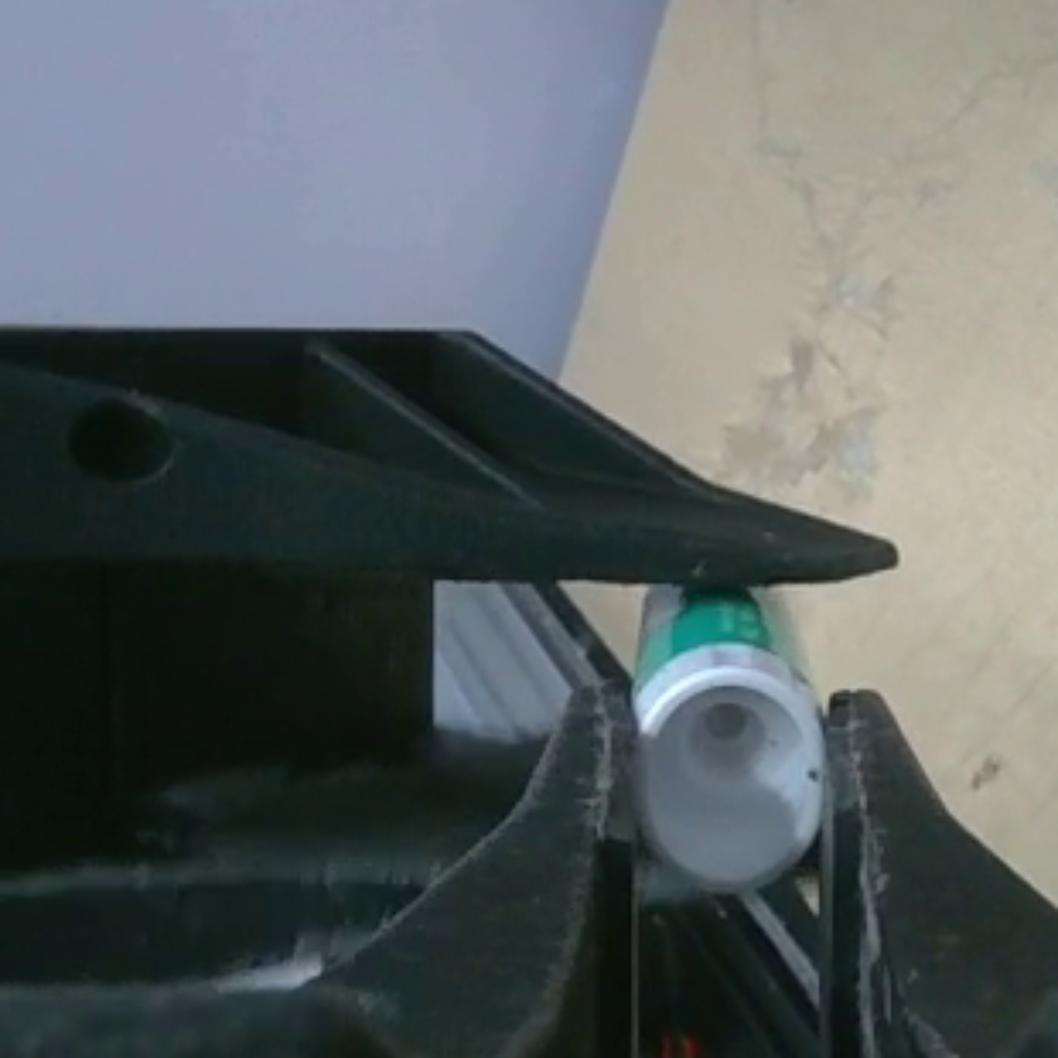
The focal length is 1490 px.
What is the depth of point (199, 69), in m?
0.623
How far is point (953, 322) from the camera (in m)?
0.488
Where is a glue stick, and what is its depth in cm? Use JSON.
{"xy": [732, 745], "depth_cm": 13.8}
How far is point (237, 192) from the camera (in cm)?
65.5
